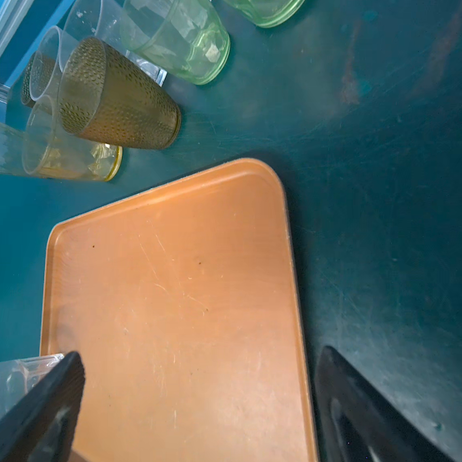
Question: left/right + up/down from the gripper's centerline to the tall amber tumbler
Give it in metres.
Answer: Left by 0.057 meters; up by 0.056 meters

Question: The orange tray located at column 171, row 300 is on the left or the right of the end effector?
Answer: Left

Question: How much approach distance remains between the fingertips and the orange tray? Give it in metres.
Answer: About 0.130 meters

